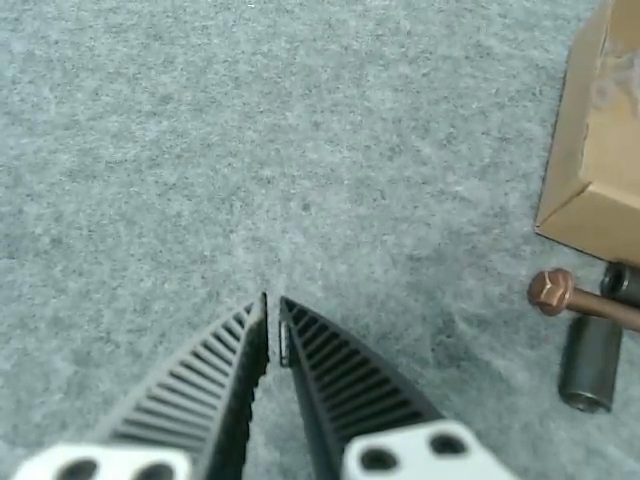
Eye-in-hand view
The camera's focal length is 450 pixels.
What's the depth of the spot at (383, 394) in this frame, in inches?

3.7 inches

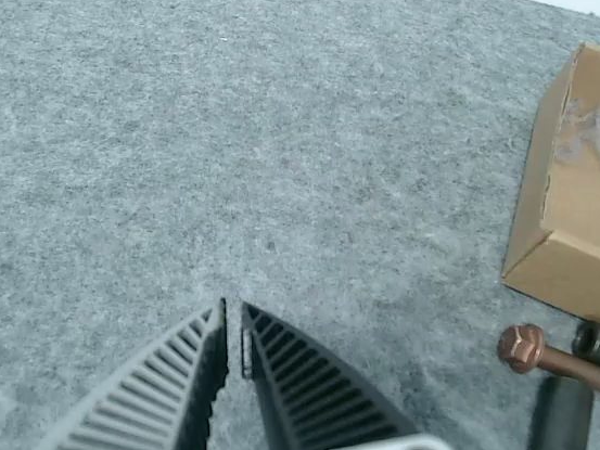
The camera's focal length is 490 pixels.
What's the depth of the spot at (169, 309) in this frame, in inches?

7.5 inches

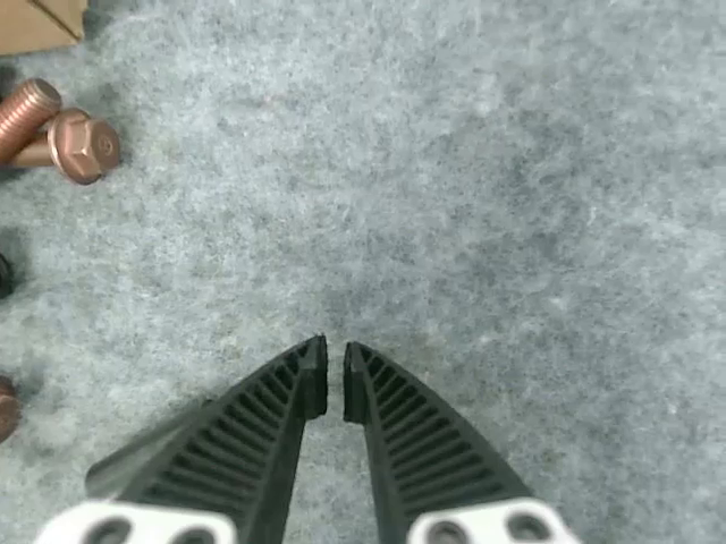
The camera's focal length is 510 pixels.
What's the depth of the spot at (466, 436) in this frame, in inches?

3.7 inches

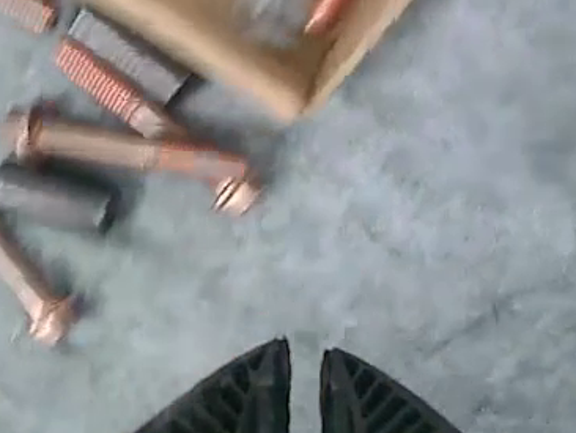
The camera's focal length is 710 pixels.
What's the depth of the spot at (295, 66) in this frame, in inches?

8.3 inches

